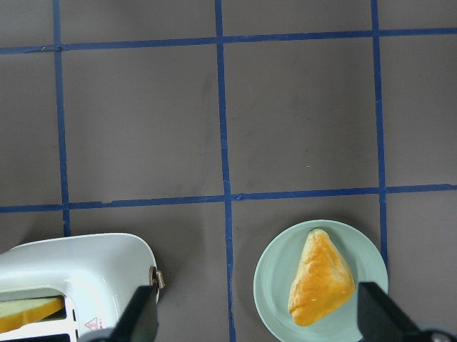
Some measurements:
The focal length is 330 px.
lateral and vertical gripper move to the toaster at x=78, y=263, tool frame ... left: 17.6 cm, down: 6.0 cm
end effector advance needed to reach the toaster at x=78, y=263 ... 19.3 cm
